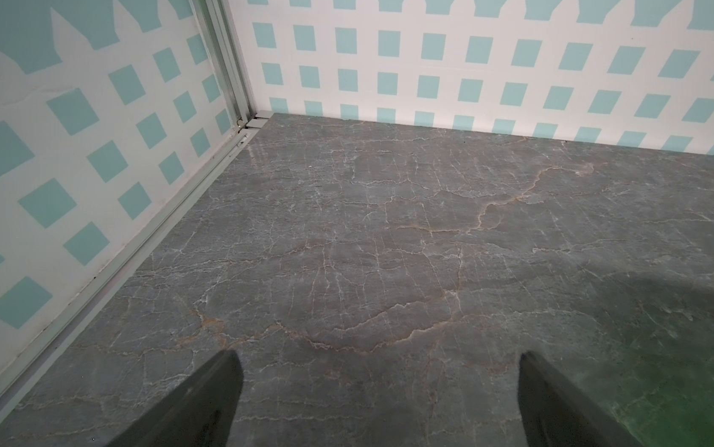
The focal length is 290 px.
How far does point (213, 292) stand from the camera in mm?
237

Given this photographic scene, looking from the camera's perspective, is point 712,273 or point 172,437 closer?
point 172,437

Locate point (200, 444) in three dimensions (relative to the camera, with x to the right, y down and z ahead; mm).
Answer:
(-43, 56, 85)

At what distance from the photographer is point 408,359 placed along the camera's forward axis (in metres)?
0.19

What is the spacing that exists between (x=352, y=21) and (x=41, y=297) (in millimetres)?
416

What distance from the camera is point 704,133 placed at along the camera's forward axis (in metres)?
0.35

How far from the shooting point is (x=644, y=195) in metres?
0.29

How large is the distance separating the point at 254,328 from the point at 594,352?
23.6 cm

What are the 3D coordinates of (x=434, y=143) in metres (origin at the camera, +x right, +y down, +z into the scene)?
(0.104, -0.100, 0.366)

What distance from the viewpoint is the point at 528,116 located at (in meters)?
0.39

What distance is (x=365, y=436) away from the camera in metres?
0.17

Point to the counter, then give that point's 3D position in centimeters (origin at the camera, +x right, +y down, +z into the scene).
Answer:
(362, 224), at (0.6, 0.0, 27.5)

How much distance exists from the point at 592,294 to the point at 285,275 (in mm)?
245

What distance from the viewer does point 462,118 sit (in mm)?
414

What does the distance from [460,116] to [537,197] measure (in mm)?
181

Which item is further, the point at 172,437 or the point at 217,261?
the point at 217,261

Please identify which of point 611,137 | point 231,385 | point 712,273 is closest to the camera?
point 231,385

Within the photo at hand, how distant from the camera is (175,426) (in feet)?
0.24
